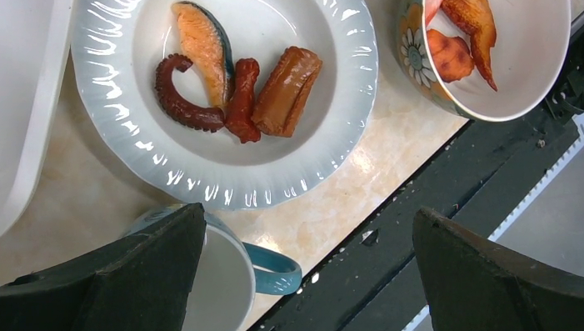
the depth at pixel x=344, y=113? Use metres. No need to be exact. 0.28 m
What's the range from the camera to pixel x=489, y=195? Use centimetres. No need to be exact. 38 cm
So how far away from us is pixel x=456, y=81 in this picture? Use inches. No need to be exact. 13 in
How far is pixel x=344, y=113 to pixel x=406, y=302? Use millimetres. 209 mm
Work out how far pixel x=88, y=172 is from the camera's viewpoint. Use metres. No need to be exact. 0.26 m
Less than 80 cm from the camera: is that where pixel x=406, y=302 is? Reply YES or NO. YES
